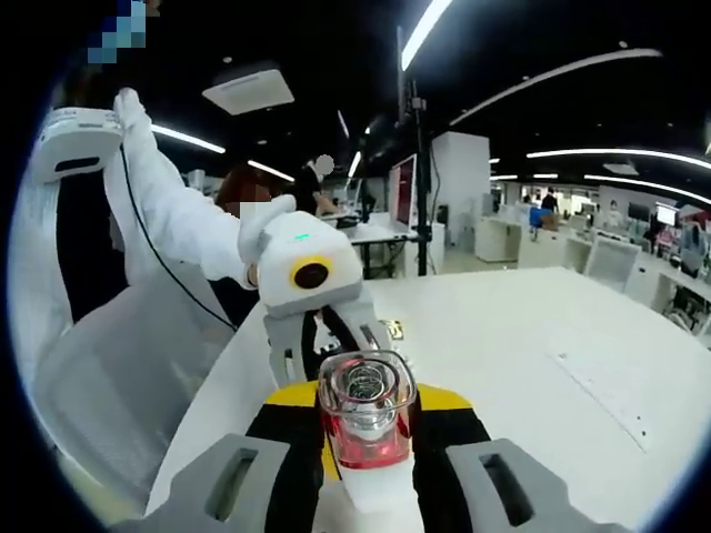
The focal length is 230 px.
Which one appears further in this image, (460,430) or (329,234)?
(329,234)

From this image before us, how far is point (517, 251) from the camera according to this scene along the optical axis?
3414 mm

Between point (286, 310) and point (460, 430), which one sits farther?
point (286, 310)

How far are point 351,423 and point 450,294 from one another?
0.554 m

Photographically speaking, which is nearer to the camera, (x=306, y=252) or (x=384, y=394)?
(x=384, y=394)

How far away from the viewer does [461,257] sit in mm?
4067

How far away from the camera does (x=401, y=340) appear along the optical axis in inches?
16.07

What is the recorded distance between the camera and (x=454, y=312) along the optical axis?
1.624 ft

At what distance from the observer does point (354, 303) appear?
18.9 cm

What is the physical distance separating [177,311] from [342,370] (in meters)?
0.402

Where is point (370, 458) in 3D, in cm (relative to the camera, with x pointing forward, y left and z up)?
(8.2, 0.0, -8.0)

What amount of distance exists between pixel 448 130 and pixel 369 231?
14.687ft

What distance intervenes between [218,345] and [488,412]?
46.9 cm

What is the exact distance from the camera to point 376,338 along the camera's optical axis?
176 mm

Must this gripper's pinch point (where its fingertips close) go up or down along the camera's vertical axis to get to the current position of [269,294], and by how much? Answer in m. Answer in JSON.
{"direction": "up", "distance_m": 0.043}

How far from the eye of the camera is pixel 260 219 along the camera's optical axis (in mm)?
147

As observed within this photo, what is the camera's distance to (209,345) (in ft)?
1.167

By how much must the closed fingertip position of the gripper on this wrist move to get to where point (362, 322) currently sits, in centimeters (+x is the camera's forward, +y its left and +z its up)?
(5.5, 1.7, 2.0)

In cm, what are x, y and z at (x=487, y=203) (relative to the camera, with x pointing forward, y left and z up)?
(365.4, -208.1, 131.3)

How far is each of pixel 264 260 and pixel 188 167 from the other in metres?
6.643

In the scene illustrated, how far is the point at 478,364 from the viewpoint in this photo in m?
0.322

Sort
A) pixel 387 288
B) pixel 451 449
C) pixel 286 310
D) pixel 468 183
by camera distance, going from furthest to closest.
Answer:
pixel 468 183 → pixel 387 288 → pixel 286 310 → pixel 451 449

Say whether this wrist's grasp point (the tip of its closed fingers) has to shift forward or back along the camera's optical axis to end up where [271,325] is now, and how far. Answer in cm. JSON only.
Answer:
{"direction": "forward", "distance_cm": 4.3}

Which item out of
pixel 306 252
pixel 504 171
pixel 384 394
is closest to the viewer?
pixel 384 394

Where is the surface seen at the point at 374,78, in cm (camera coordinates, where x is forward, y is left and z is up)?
(212.0, -6.1, 246.8)

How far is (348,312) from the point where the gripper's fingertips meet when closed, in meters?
0.070

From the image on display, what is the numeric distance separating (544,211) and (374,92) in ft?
8.981
